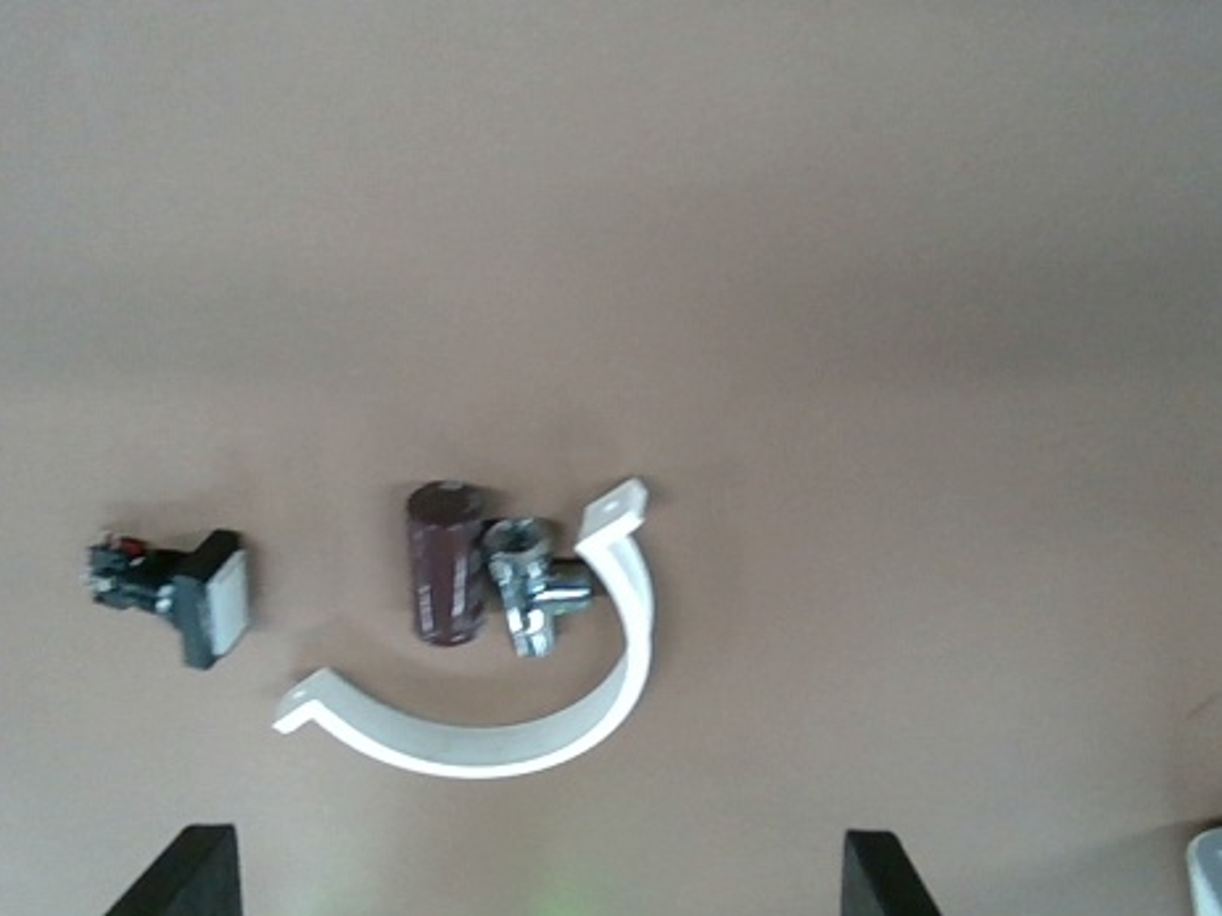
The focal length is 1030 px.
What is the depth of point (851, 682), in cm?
44.3
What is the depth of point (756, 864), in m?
0.516
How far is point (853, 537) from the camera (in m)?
0.400
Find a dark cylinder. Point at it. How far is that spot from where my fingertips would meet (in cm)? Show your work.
Where the fingertips would meet: pixel (540, 886), depth ≈ 16.4 cm
Dark cylinder: pixel (447, 508), depth ≈ 38.4 cm
Forward = object depth - fingertip depth = 38.4 - 16.4 = 22.0 cm
Right of the fingertips ≈ -4.9 cm
Down from the fingertips ≈ -5.9 cm
Straight-line distance = √(forward² + right² + down²) = √(22.0² + (-4.9)² + (-5.9)²) = 23.3 cm
